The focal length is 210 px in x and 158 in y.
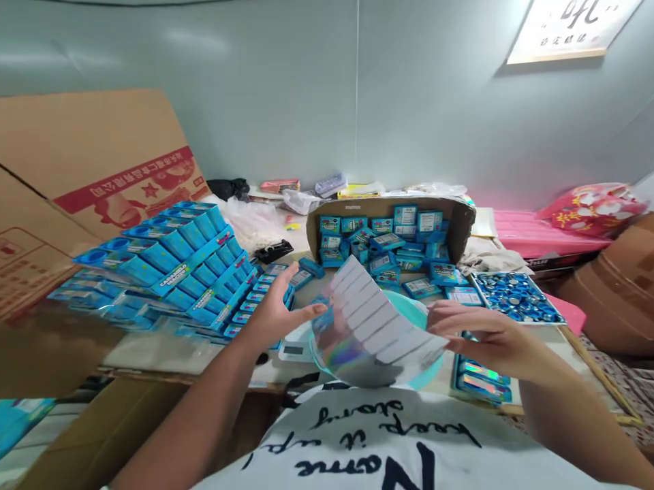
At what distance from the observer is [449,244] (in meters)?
0.78

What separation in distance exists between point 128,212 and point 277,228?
0.51 metres

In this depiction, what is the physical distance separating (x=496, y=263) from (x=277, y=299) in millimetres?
751

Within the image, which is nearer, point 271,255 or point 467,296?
point 467,296

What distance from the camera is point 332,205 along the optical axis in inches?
31.43

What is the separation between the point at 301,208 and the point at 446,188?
758mm

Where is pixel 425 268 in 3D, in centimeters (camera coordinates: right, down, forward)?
(35.9, 11.5, 76.4)

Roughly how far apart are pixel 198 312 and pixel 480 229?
1079mm

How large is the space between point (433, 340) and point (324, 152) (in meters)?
1.28

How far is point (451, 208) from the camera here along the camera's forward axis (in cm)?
75.1

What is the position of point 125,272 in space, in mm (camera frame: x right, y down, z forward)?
(-274, 49, 296)

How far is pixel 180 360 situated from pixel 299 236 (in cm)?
71.3

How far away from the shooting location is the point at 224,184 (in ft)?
3.99

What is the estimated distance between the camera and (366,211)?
78.9 centimetres

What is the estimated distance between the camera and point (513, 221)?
122.8 centimetres

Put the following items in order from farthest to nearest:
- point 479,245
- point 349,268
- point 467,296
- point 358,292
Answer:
point 479,245
point 467,296
point 349,268
point 358,292

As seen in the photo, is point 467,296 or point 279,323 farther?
point 467,296

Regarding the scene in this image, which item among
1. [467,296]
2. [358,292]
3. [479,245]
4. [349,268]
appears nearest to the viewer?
[358,292]

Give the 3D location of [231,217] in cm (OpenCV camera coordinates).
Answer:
(-38.4, -14.4, 86.1)

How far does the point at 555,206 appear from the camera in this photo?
1160 mm

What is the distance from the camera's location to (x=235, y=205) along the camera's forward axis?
0.85m

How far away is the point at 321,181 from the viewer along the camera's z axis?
1.23 meters

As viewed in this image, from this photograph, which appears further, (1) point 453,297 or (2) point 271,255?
(2) point 271,255
